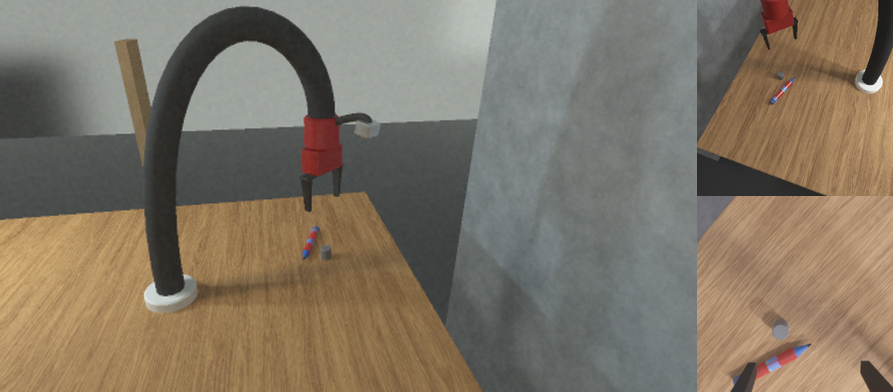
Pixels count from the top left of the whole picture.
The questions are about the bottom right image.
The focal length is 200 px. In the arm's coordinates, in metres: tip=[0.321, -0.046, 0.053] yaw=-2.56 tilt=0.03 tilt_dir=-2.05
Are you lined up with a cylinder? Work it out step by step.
Cylinder: pixel (780, 329)
Where the gripper would land: (799, 315)
Error right in the image ≈ -0.028 m
Error up in the image ≈ -0.013 m
Image right, in the arm's axes = (cos(yaw), sin(yaw)) = (cos(-2.56), sin(-2.56)) = (-0.836, -0.549)
Image up, in the arm's axes = (-sin(yaw), cos(yaw)) = (0.549, -0.836)
Move = error right · image right + error up · image up = -0.028 · (-0.836, -0.549) + (-0.013) · (0.549, -0.836) = (0.016, 0.026) m
New position = tip + move = (0.321, -0.046) + (0.016, 0.026) = (0.337, -0.020) m
Length of the move = √(0.016² + 0.026²) = 0.031 m
Lined up (within 0.02 m)? 0.031 ≥ 0.02, so no
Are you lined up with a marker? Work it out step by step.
Marker: pixel (778, 361)
Where the gripper would land: (799, 315)
Error right in the image ≈ -0.033 m
Error up in the image ≈ -0.065 m
Image right, in the arm's axes = (cos(yaw), sin(yaw)) = (cos(-2.56), sin(-2.56)) = (-0.836, -0.549)
Image up, in the arm's axes = (-sin(yaw), cos(yaw)) = (0.549, -0.836)
Move = error right · image right + error up · image up = -0.033 · (-0.836, -0.549) + (-0.065) · (0.549, -0.836) = (-0.008, 0.072) m
New position = tip + move = (0.321, -0.046) + (-0.008, 0.072) = (0.313, 0.026) m
Length of the move = √((-0.008)² + 0.072²) = 0.072 m
Lined up (within 0.02 m)? 0.072 ≥ 0.02, so no
